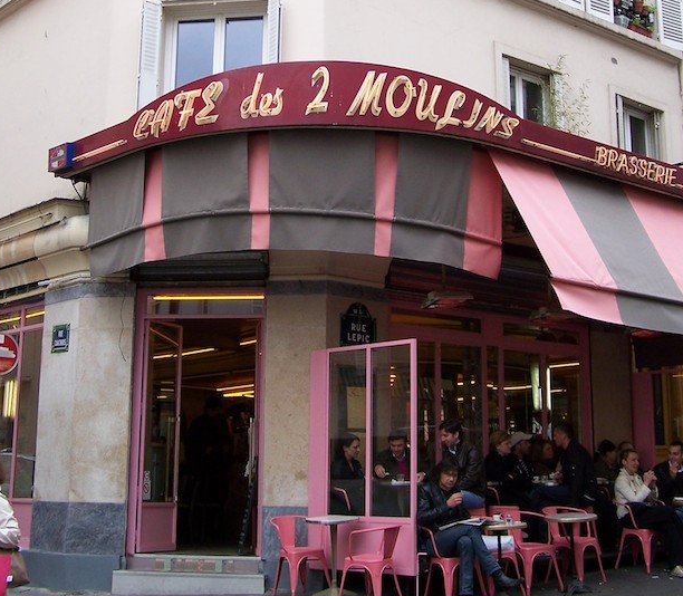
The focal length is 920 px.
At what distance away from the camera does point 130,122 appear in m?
8.91

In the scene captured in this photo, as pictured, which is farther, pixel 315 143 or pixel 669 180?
pixel 669 180

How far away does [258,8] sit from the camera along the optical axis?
1017 centimetres

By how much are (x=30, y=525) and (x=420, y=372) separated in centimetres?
467

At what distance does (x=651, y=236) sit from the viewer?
32.1ft

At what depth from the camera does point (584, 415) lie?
479 inches

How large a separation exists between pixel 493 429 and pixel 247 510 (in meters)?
3.38

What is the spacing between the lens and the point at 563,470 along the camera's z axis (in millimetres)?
9832

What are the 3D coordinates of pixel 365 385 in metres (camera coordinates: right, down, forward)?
(0.23, 0.86, 8.98)

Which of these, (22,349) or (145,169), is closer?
(145,169)

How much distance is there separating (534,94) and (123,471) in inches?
272

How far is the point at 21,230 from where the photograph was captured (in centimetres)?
1088

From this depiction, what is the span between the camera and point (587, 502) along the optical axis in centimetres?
990

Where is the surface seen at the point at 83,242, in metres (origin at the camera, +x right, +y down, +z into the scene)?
(-2.73, -0.58, 9.70)

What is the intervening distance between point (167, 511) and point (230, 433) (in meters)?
2.56

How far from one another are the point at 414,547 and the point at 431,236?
9.27 feet

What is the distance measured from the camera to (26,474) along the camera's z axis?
34.7ft

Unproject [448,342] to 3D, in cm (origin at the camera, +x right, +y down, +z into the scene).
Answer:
(128, 53, 1100)

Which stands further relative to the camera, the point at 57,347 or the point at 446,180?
the point at 57,347

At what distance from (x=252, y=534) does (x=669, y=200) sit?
5.98m

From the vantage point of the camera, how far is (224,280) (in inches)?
383
